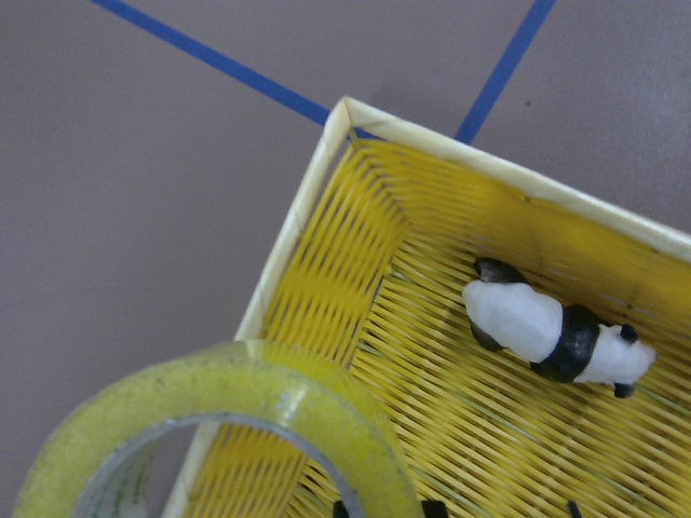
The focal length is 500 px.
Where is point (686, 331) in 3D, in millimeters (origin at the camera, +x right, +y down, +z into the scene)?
(153, 34, 223)

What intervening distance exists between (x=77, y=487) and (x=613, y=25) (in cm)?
31.0

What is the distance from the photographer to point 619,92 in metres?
0.258

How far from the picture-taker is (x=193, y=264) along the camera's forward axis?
0.318 meters

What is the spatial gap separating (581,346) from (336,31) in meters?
0.228

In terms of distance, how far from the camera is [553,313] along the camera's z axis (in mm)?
211

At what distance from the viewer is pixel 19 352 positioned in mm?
350

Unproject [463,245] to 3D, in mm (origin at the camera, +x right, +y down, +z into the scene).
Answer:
(63, -6, 264)

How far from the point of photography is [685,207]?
0.245 m

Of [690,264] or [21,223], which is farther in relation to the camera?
[21,223]

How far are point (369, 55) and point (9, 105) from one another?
0.280 m

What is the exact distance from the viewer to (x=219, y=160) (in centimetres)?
32.0

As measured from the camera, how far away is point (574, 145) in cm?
26.2

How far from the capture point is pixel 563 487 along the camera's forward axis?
0.239m

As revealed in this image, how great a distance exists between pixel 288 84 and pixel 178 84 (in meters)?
0.080

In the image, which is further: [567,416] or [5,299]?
[5,299]

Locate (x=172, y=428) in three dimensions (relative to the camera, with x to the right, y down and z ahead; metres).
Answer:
(-0.045, 0.045, 0.130)

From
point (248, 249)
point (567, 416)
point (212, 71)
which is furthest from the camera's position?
point (212, 71)

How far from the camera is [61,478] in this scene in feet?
0.425

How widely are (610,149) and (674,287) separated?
9.0cm

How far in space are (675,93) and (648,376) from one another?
5.60 inches

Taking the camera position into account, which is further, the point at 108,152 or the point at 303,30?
the point at 108,152

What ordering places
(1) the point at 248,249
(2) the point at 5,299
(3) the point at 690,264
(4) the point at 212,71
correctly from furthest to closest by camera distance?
(2) the point at 5,299, (4) the point at 212,71, (1) the point at 248,249, (3) the point at 690,264
